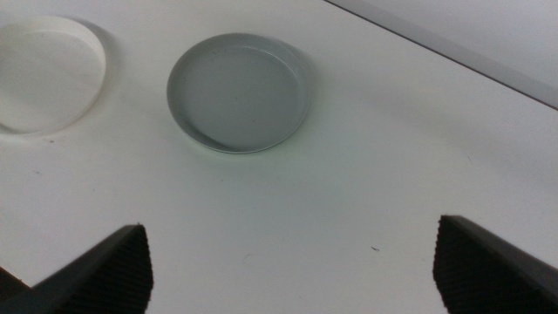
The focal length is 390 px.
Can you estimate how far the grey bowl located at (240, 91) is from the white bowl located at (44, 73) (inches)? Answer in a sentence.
The grey bowl located at (240, 91) lies at a distance from the white bowl located at (44, 73) of about 10.1 inches.
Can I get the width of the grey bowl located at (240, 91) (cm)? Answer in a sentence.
The real width of the grey bowl located at (240, 91) is roughly 18.6 centimeters.
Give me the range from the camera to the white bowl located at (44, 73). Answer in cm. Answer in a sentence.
The range from the camera to the white bowl located at (44, 73) is 51.6 centimeters.
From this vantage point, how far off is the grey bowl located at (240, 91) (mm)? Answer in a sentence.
The estimated depth of the grey bowl located at (240, 91) from the camera is 524 millimeters.
